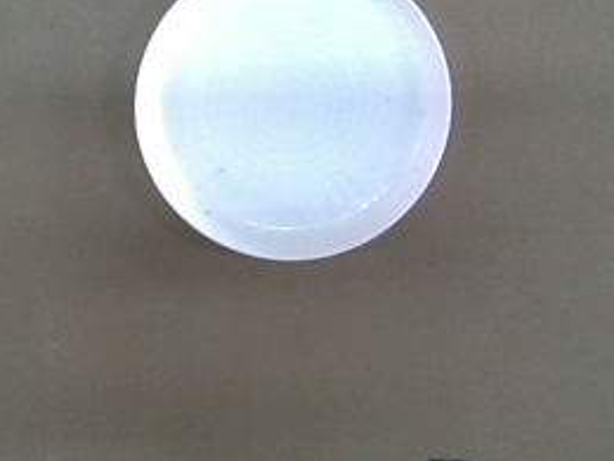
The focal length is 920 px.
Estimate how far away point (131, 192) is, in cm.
56.6
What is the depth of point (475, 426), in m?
0.597
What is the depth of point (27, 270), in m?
0.578
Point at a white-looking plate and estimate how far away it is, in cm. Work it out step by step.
Position in the image: (296, 79)
Opposite edges: (135, 105), (449, 105)
Span in pixels = 449 - 135 = 314 px
Actual span: about 18.5 cm
Depth = focal length * actual span / span in pixels = 920 * 18.5 / 314 = 54.2 cm
